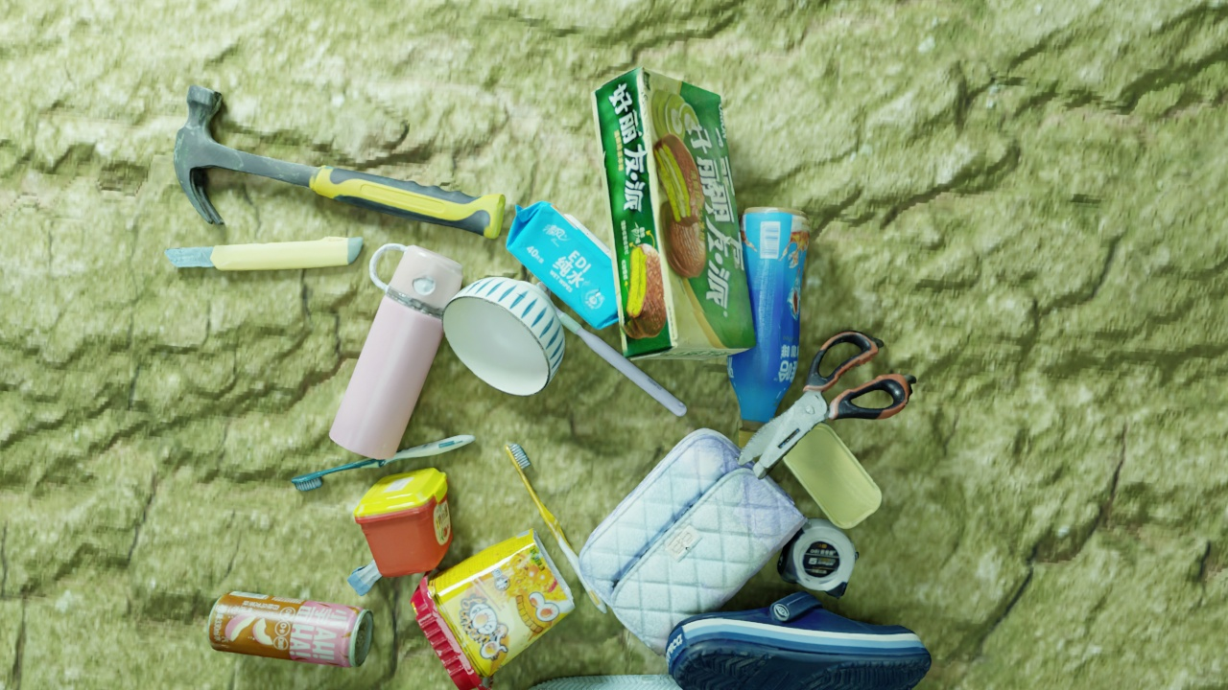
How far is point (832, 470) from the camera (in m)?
0.775
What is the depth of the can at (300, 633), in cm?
86.2
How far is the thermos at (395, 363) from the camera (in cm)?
83.1
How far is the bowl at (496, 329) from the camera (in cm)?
81.3
